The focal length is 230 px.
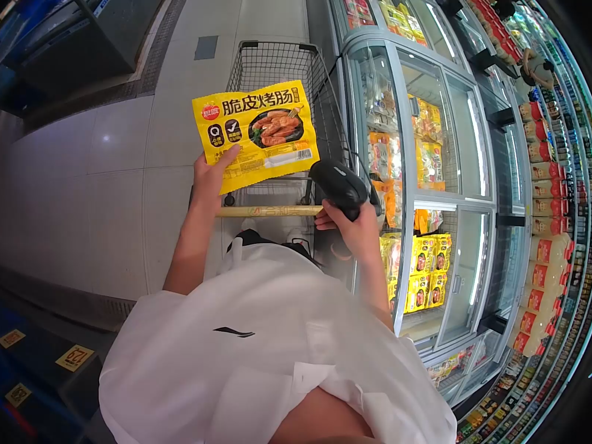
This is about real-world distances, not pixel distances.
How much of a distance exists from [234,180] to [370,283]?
0.925 feet

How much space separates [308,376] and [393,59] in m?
1.083

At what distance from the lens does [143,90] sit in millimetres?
1332

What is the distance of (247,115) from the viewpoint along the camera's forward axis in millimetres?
356

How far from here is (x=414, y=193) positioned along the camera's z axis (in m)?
0.759

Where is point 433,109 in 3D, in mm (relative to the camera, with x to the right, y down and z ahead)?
(917, -727, 1154)

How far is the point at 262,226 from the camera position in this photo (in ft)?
5.000

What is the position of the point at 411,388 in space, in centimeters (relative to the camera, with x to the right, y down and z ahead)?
(13.8, 19.1, 18.4)

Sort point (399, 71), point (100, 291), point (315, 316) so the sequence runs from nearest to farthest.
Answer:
point (315, 316)
point (399, 71)
point (100, 291)

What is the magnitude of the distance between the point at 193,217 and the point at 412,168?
76.9cm

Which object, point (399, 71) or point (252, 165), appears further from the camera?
point (399, 71)

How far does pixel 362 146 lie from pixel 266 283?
76.3 cm

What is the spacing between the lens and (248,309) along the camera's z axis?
0.270 metres

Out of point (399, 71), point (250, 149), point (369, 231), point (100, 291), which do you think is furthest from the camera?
point (100, 291)

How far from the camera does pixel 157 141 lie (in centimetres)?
138.4

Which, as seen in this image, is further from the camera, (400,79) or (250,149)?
(400,79)

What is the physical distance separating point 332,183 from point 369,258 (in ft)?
0.415

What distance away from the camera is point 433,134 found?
1.159 meters

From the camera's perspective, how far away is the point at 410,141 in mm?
764

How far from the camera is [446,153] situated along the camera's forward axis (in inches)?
47.27

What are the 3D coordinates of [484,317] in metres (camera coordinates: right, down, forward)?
(1.124, 0.557, 0.898)

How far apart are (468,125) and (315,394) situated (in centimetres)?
141.0

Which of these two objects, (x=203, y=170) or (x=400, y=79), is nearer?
(x=203, y=170)
